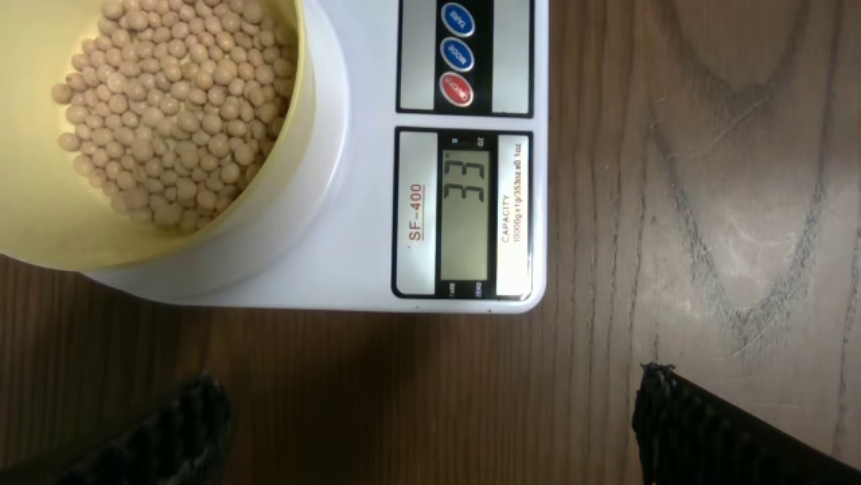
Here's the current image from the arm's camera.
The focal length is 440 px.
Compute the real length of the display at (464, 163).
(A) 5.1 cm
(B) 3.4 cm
(A) 5.1 cm
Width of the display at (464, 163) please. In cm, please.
1.8 cm
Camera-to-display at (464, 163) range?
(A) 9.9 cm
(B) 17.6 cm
(B) 17.6 cm
